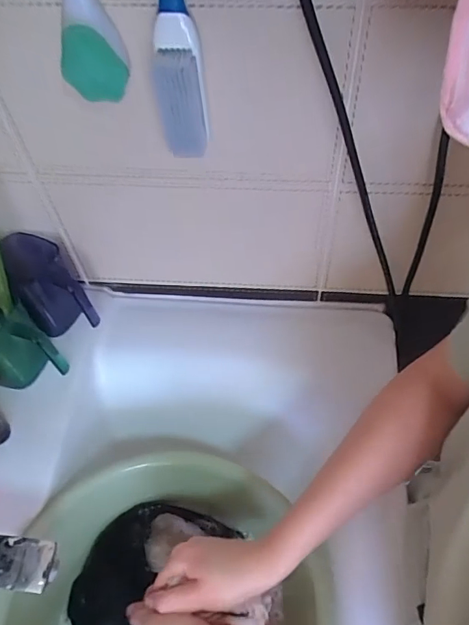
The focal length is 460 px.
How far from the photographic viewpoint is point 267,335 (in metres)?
0.59

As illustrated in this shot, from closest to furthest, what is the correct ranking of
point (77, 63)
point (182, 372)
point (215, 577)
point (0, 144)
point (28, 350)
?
point (215, 577) → point (77, 63) → point (0, 144) → point (28, 350) → point (182, 372)

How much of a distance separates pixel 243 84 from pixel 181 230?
16.8 centimetres

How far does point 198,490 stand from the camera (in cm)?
51.0

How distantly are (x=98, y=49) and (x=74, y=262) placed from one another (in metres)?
0.27

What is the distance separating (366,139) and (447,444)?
273mm

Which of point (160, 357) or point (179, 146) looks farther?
point (160, 357)

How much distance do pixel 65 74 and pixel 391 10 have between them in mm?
244

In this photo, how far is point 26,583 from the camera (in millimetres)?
315

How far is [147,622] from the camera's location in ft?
1.12

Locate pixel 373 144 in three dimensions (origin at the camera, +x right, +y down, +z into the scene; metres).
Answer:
(0.125, -0.142, 0.437)

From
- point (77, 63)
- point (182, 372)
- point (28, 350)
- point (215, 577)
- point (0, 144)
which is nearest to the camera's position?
point (215, 577)

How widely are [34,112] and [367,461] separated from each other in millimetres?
423

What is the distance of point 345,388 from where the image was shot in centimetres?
55.6

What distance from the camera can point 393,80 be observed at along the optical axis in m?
0.40

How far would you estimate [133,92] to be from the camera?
1.396 ft

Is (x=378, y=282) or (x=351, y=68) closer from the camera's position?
(x=351, y=68)

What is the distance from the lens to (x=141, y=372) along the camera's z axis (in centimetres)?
58.0

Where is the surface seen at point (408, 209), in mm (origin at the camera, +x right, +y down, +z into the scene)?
(176, -96, 479)

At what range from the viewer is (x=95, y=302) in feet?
2.09

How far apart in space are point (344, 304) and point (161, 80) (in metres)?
0.34

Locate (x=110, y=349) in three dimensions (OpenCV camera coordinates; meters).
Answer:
(-0.151, 0.054, 0.571)

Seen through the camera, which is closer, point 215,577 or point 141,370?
point 215,577
